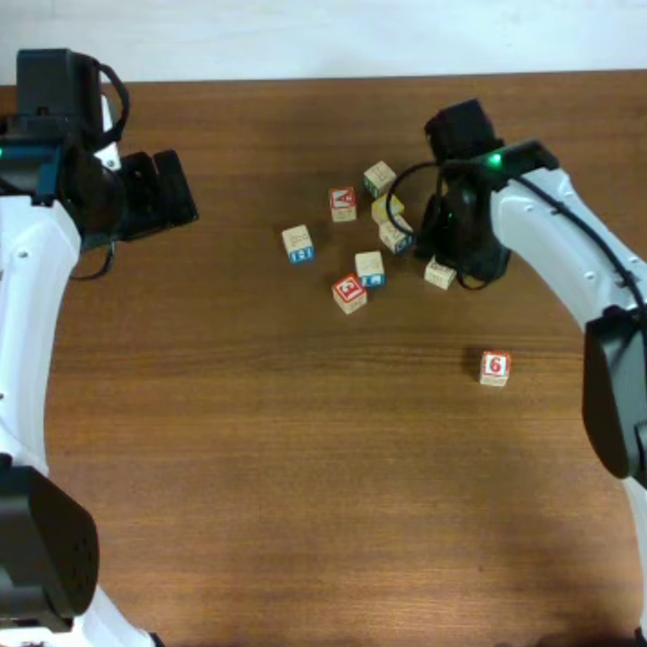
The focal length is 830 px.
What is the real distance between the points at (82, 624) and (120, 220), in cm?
31.8
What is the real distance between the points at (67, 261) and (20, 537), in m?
0.185
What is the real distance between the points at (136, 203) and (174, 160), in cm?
5.7
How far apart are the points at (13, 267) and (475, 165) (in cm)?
38.3
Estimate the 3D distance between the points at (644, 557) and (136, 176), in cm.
52.7
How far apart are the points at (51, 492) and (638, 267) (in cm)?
41.2
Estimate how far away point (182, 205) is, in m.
0.734
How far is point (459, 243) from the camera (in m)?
0.841
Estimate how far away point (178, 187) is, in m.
0.733
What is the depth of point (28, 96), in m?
0.588
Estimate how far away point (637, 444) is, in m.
0.562
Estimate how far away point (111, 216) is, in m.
0.660
